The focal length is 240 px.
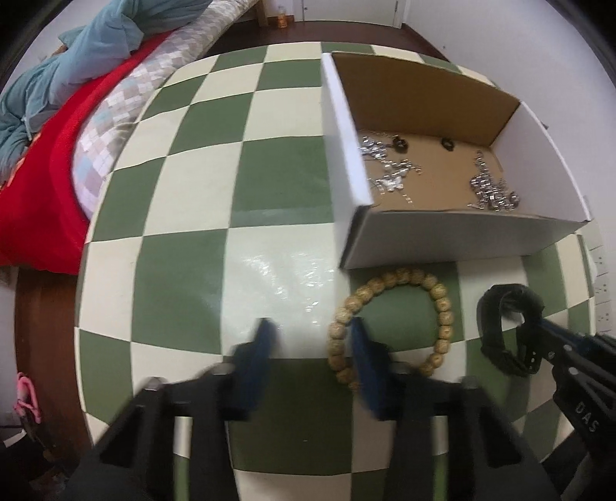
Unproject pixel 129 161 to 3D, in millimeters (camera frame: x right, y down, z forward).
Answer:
(-187, -103, 174)

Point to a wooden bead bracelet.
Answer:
[443, 305]

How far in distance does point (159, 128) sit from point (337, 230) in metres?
0.22

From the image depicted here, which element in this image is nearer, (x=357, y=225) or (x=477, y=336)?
(x=357, y=225)

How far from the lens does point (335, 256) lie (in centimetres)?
14.1

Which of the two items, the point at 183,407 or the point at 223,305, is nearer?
the point at 183,407

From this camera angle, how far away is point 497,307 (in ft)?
0.35

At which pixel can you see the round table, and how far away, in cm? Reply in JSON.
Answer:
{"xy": [192, 192], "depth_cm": 15.8}

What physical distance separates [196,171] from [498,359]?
25.6cm

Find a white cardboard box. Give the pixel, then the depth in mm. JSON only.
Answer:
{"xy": [454, 239], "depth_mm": 95}

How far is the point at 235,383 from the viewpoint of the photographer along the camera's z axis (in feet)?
0.24

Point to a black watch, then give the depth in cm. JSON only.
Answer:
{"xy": [497, 332], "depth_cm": 10.5}

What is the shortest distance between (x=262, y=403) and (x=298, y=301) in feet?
0.21

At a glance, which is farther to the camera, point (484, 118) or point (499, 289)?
point (484, 118)

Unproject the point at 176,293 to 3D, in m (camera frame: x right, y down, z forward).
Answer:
(-0.087, 0.021, 0.136)

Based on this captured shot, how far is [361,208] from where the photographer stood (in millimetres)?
72

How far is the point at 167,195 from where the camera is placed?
0.16 m

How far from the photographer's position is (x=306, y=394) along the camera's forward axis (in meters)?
0.12

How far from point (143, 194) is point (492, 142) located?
33.1 cm

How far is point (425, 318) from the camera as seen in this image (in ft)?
0.42

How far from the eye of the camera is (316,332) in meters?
0.13
